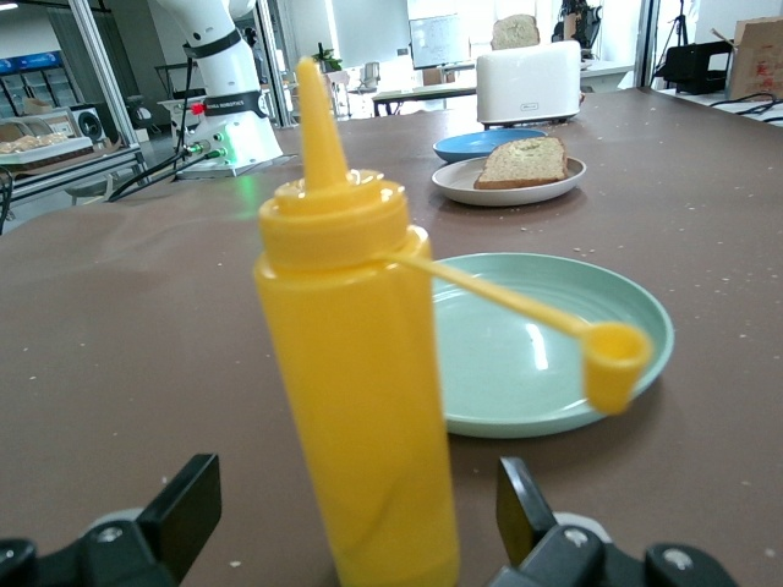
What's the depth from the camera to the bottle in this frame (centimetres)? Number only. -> 10.9
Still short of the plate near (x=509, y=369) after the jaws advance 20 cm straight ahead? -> nope
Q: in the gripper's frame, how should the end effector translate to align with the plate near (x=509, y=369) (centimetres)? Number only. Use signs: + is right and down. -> [+8.0, -0.2]
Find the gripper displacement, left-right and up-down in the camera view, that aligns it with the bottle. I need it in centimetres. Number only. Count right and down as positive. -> [+0.0, -6.2]
